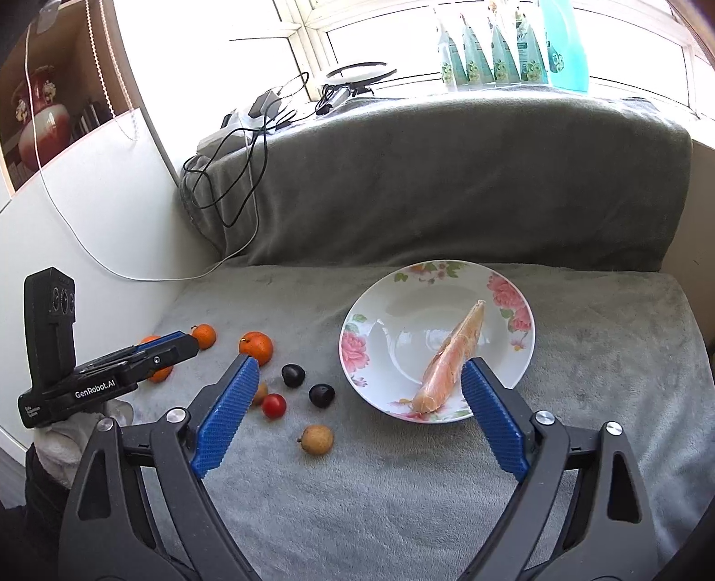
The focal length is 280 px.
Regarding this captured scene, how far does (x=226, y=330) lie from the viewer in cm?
36.8

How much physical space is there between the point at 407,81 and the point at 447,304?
934 millimetres

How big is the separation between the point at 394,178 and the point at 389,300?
0.142m

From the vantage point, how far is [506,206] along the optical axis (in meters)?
0.274

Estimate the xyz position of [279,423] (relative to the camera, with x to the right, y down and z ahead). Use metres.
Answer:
(-0.075, 0.129, 0.241)

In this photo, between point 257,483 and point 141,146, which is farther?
point 141,146

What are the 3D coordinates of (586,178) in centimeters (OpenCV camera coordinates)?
(24.4, -11.7, 20.3)

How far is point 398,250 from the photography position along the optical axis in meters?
0.377

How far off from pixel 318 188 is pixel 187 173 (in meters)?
0.307

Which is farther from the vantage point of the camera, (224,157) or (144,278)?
(144,278)

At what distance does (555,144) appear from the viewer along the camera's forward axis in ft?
0.656

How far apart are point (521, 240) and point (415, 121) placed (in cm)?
18.5

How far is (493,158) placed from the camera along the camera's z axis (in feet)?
0.796

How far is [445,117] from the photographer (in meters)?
0.234

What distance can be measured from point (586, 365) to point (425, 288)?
0.619 ft

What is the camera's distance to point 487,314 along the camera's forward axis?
0.823 ft

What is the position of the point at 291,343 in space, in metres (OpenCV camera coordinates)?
(-0.077, 0.062, 0.316)

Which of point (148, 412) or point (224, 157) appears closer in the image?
point (148, 412)

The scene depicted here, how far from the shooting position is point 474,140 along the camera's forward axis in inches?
9.39

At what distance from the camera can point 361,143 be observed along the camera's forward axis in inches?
11.30

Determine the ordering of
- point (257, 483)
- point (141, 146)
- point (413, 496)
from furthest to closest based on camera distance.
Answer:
point (141, 146)
point (257, 483)
point (413, 496)

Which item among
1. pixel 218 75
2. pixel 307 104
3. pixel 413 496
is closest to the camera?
pixel 413 496

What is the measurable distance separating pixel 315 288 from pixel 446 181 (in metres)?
0.217
